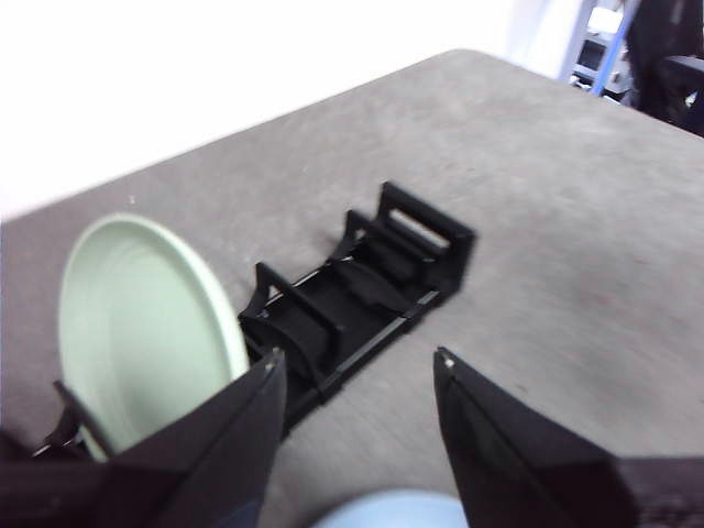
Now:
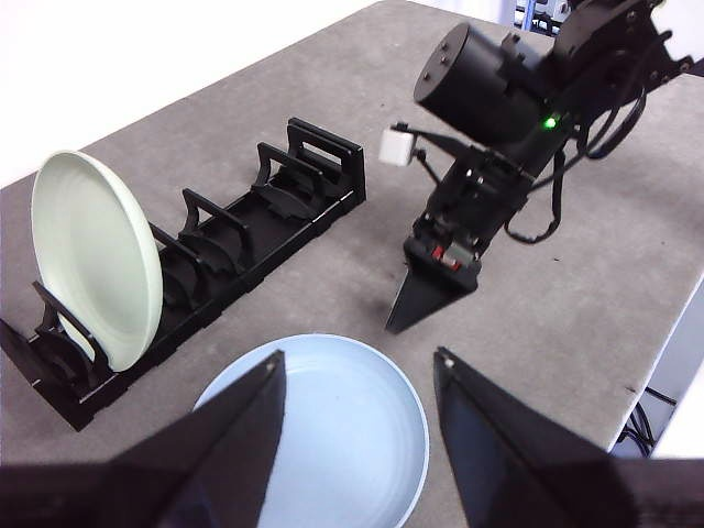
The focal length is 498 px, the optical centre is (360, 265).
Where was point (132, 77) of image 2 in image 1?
[189, 103]
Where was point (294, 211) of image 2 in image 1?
[381, 299]
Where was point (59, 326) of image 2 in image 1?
[78, 435]
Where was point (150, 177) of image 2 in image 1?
[199, 226]
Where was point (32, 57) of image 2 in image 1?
[79, 68]
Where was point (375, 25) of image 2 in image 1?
[452, 75]
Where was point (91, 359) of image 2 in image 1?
hidden
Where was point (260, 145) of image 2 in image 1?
[349, 214]
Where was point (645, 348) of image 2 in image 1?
out of view
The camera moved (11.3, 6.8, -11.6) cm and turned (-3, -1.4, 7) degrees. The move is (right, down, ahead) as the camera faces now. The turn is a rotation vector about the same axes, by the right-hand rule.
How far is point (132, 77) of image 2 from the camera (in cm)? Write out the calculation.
Same point in image 1: (189, 103)
Lens distortion: small
Without the rotation = (189, 103) rotated by (3, 1.4, -7) degrees = (179, 97)
Shift in x = 179 − 132 = 47 px
Pixels from centre = 179 − 360 = -181 px
Depth = (focal length × move right − pixels from centre × move ahead) ÷ shift = (498 × 11.3 − (-181) × (-11.6)) ÷ 47 = (5627.4 − 2099.6) ÷ 47 = 3527.8 ÷ 47 = 75.1 cm
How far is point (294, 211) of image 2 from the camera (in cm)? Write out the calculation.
Same point in image 1: (381, 299)
Lens distortion: small
Without the rotation = (381, 299) rotated by (3, 1.4, -7) degrees = (396, 269)
Shift in x = 396 − 294 = 102 px
Pixels from centre = 396 − 360 = 36 px
Depth = (focal length × move right − pixels from centre × move ahead) ÷ shift = (498 × 11.3 − 36 × (-11.6)) ÷ 102 = (5627.4 − (-417.6)) ÷ 102 = 6045 ÷ 102 = 59.3 cm
